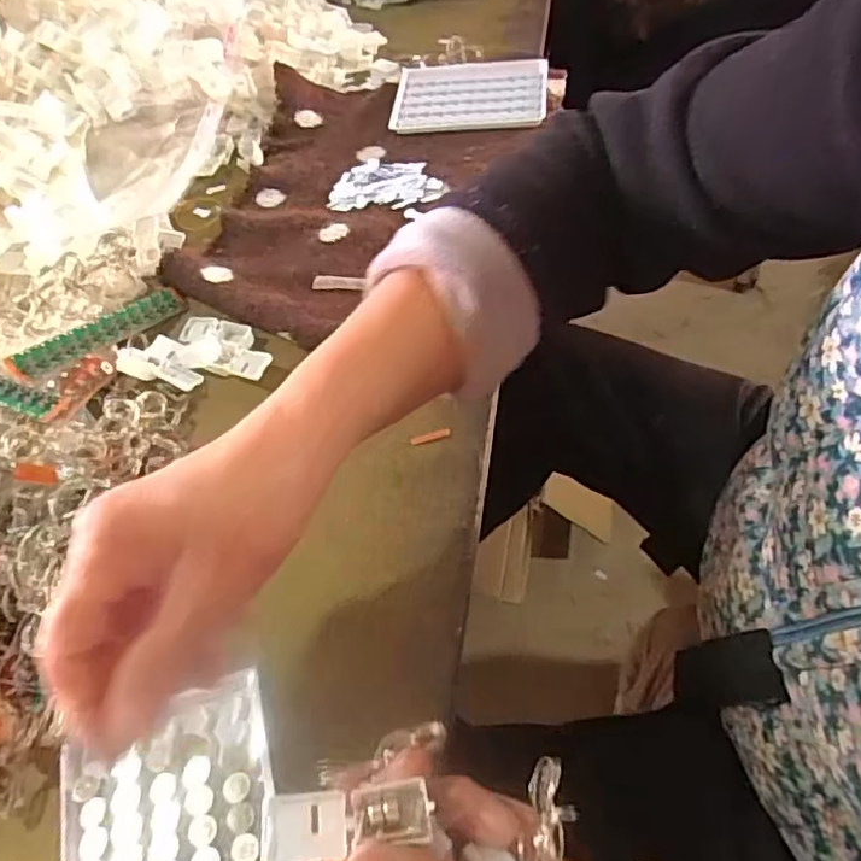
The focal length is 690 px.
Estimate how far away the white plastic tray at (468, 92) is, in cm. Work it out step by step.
Edges: (393, 102), (547, 92)
Physical size ≈ 13.7 cm
Apparent size = sqrt((547 - 393)^2 + (102 - 92)^2) = 154 px
Depth = focal length * physical size / apparent size = 690 * 13.7 / 154 = 61.4 cm
